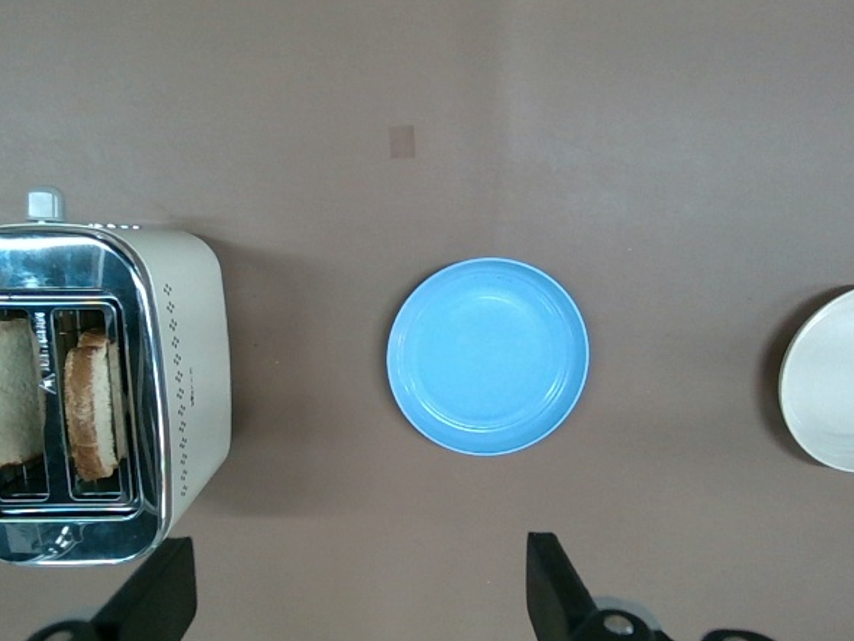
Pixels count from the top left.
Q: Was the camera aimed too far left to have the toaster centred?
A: No
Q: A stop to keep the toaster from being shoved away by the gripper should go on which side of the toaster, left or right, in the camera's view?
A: Left
